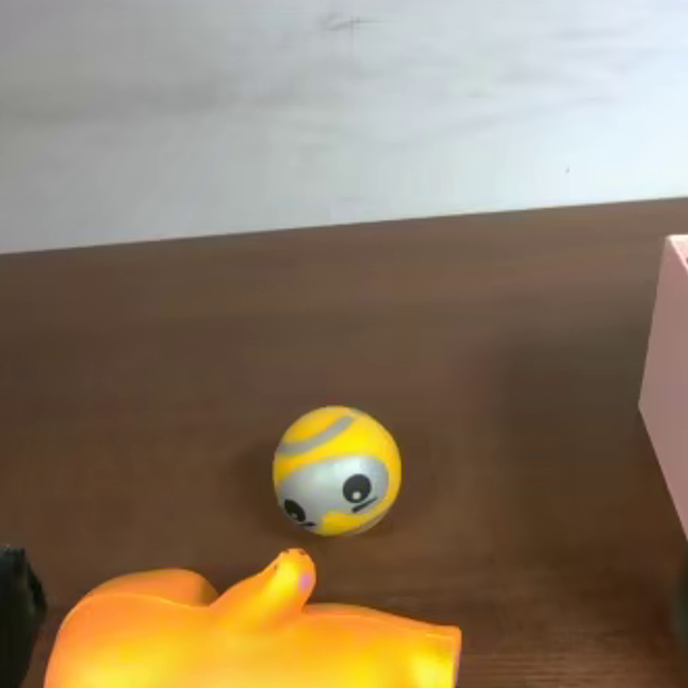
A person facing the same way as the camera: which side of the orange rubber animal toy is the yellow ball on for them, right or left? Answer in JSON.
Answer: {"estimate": "right"}
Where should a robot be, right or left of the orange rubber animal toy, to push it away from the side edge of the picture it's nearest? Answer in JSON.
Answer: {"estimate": "left"}
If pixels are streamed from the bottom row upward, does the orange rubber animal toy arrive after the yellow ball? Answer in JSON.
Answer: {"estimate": "no"}
